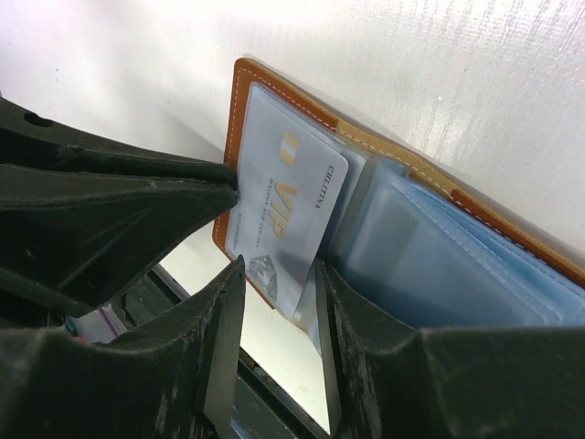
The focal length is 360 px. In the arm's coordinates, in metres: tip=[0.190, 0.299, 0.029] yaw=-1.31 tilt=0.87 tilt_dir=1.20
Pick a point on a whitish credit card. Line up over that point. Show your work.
Whitish credit card: at (291, 166)
Going straight down, the gripper lands at: (290, 263)
Error right in the picture ≈ 0.001 m
Error up in the picture ≈ 0.042 m
Picture right, in the arm's axes = (cos(yaw), sin(yaw)) = (cos(-1.31), sin(-1.31)) = (0.258, -0.966)
Picture up, in the arm's axes = (-sin(yaw), cos(yaw)) = (0.966, 0.258)
Move = error right × picture right + error up × picture up = 0.001 × (0.258, -0.966) + 0.042 × (0.966, 0.258) = (0.041, 0.010) m
New position = tip + move = (0.190, 0.299) + (0.041, 0.010) = (0.231, 0.309) m
Distance to move = √(0.041² + 0.010²) = 0.042 m
Lined up before the move (within 0.02 m)? 0.042 ≥ 0.02, so no
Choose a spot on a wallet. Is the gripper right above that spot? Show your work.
Wallet: at (430, 249)
Going straight down, the gripper lands at: (290, 263)
Error right in the picture ≈ 0.060 m
Error up in the picture ≈ 0.030 m
Picture right, in the arm's axes = (cos(yaw), sin(yaw)) = (cos(-1.31), sin(-1.31)) = (0.258, -0.966)
Picture up, in the arm's axes = (-sin(yaw), cos(yaw)) = (0.966, 0.258)
Move = error right × picture right + error up × picture up = 0.060 × (0.258, -0.966) + 0.030 × (0.966, 0.258) = (0.044, -0.050) m
New position = tip + move = (0.190, 0.299) + (0.044, -0.050) = (0.234, 0.249) m
Distance to move = √(0.044² + (-0.050)²) = 0.067 m
Lined up (within 0.02 m)? 0.067 ≥ 0.02, so no
